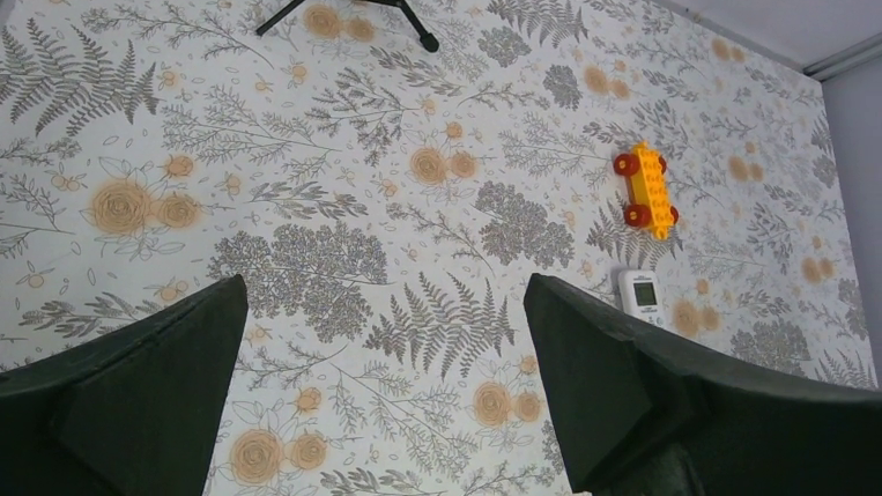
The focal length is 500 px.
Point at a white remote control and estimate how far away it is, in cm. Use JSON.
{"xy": [636, 281], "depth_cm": 54.8}
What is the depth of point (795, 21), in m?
0.78
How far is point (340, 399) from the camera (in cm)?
41.4
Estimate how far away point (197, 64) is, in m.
0.44
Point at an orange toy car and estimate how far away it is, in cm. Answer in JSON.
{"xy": [639, 165], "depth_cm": 58.7}
